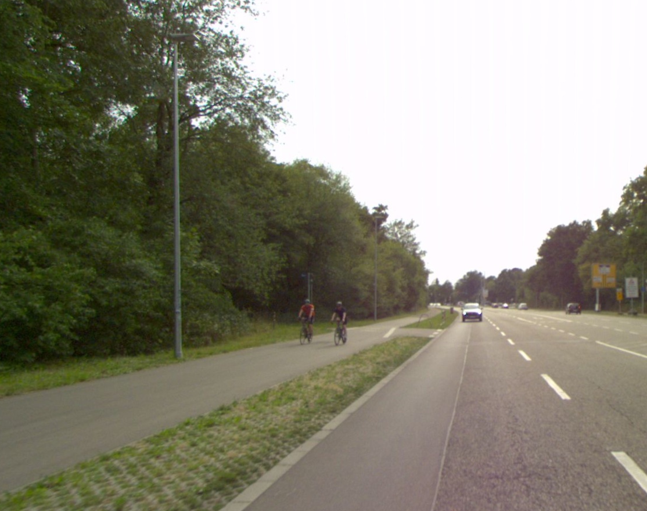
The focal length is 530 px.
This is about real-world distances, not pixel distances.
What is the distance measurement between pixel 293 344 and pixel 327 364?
6.76 m

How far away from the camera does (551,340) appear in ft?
68.7

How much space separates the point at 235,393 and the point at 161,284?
26.0ft

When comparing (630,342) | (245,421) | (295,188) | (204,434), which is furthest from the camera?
(295,188)

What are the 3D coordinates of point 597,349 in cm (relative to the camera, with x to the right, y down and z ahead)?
(948, 319, 1646)

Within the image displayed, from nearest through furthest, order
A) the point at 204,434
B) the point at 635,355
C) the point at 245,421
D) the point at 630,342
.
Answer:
the point at 204,434 < the point at 245,421 < the point at 635,355 < the point at 630,342

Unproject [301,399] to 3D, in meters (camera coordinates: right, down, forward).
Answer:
(-0.31, 2.57, 9.73)

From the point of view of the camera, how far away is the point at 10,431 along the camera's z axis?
8.33m

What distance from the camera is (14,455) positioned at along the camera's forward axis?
698 cm

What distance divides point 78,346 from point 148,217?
28.5 ft

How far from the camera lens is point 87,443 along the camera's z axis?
292 inches

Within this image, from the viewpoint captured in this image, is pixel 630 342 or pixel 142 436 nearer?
pixel 142 436

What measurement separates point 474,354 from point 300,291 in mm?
28540

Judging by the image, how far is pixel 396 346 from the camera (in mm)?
20265

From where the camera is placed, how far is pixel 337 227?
142 ft

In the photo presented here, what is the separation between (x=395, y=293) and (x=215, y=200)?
31.5 meters

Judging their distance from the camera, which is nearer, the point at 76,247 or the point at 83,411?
the point at 83,411

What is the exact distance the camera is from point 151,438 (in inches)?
295

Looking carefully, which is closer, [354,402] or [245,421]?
[245,421]

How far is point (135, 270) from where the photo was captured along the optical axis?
1603cm

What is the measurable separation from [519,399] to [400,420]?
2272mm

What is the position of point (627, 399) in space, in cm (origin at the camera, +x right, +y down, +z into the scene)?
(501, 237, 766)

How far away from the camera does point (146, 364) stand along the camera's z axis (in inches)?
599
